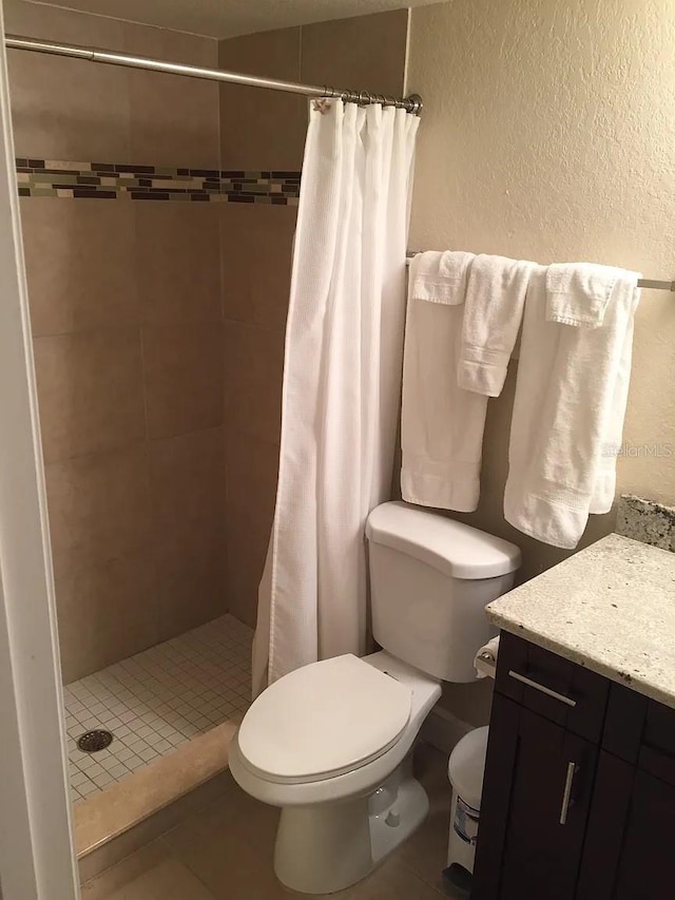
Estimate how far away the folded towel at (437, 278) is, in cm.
184.7
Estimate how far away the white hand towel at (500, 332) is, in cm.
177.2
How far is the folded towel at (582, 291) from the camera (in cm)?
161.3
